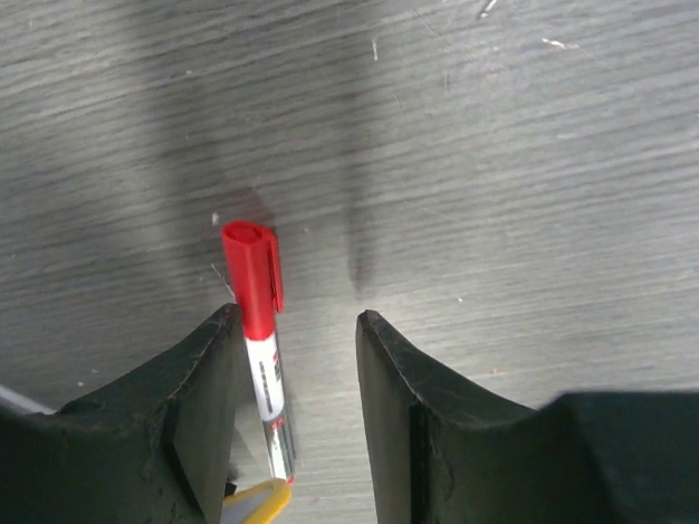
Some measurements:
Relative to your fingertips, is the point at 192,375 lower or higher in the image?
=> lower
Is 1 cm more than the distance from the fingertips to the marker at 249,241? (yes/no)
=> no
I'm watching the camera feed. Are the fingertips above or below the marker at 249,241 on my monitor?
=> below
